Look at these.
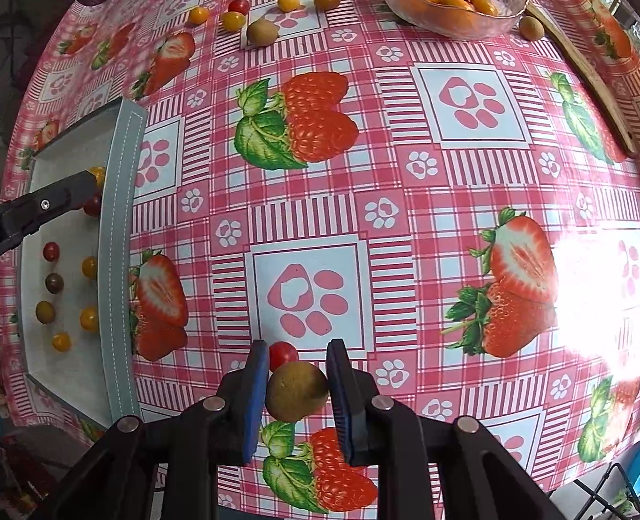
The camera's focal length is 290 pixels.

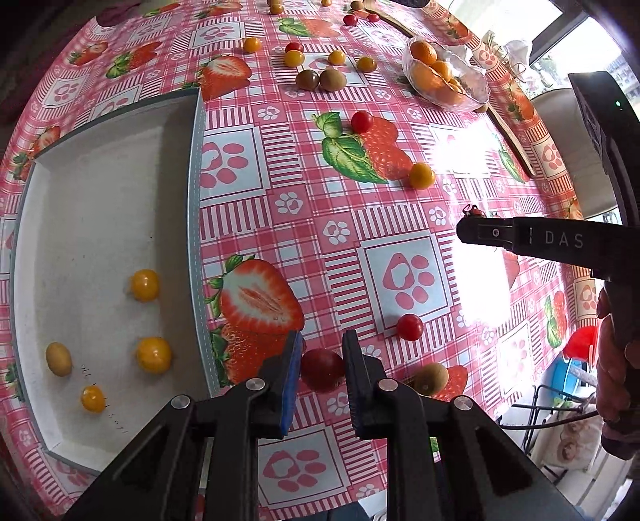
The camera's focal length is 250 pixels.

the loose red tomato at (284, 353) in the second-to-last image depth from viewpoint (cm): 16
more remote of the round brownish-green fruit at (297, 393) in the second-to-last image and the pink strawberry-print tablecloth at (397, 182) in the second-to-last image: pink strawberry-print tablecloth
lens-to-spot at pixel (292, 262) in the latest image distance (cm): 17
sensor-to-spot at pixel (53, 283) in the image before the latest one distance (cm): 20
